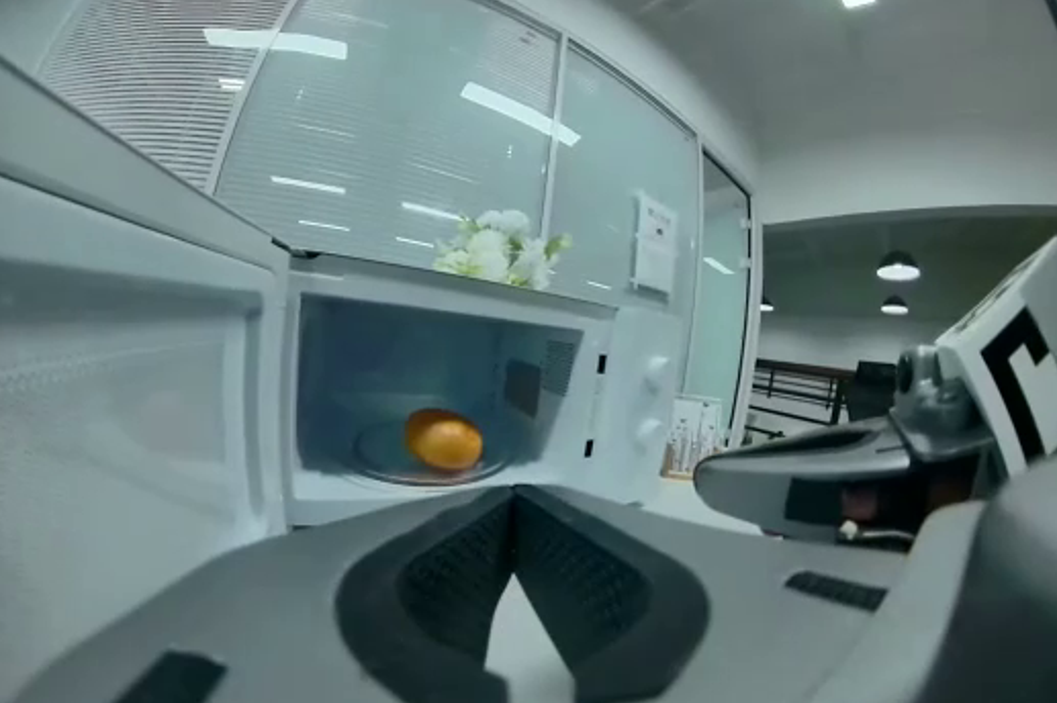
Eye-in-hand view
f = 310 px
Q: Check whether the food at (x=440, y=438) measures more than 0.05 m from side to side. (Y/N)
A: Y
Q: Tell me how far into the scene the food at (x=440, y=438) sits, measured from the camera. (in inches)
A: approx. 12.0 in
